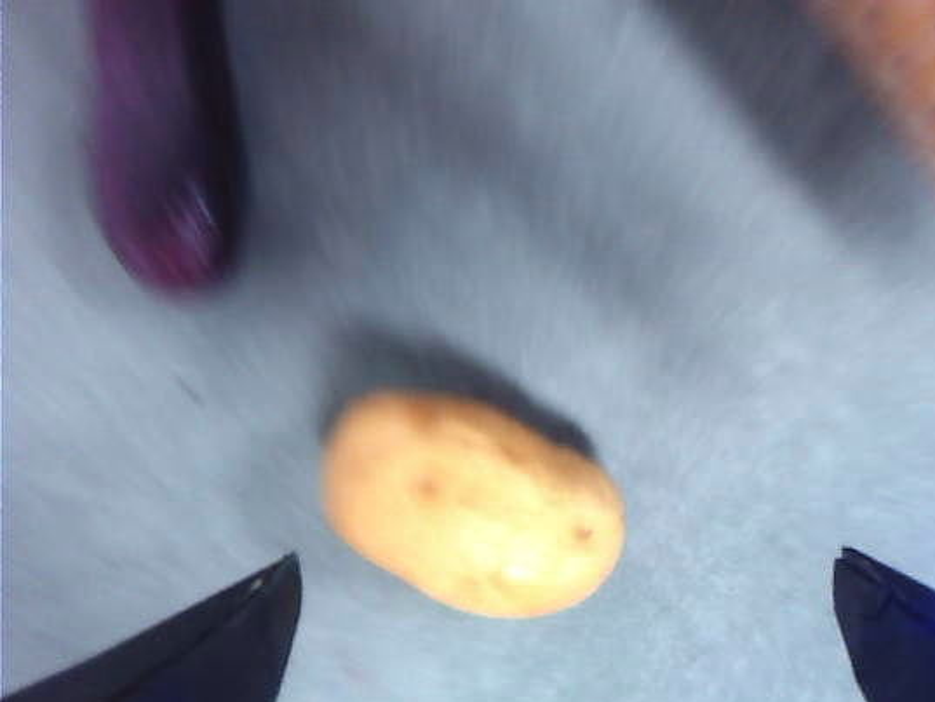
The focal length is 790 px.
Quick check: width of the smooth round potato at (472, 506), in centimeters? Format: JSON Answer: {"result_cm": 5.7}
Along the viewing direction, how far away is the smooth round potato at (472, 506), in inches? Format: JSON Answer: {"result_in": 8.7}
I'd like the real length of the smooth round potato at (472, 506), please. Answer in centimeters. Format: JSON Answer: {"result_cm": 9.3}
